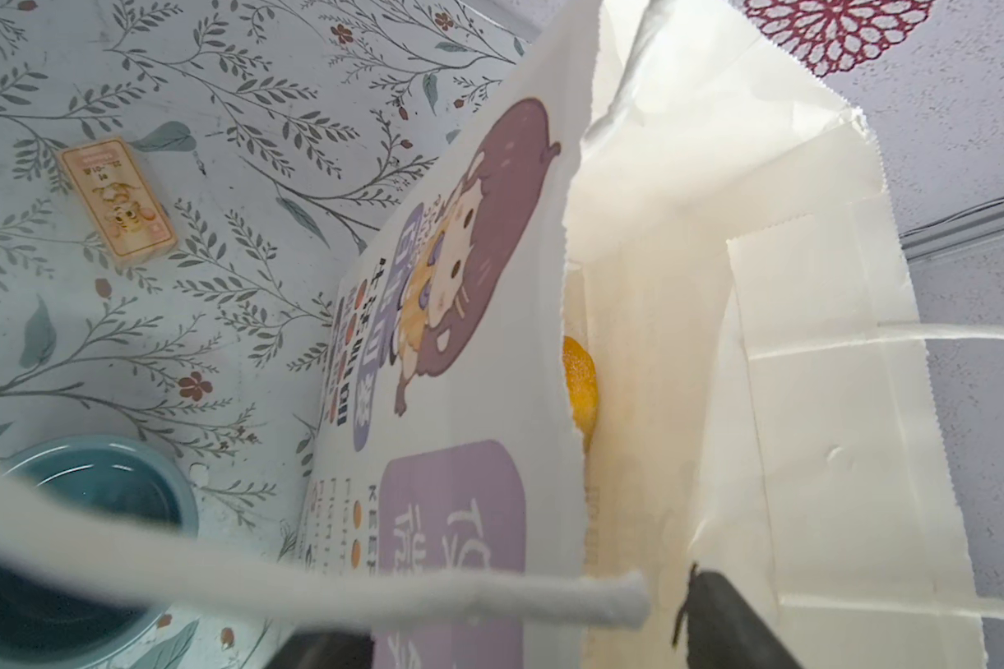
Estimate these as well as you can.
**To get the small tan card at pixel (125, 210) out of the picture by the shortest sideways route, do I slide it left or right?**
Left

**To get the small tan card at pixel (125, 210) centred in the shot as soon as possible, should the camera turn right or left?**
Left

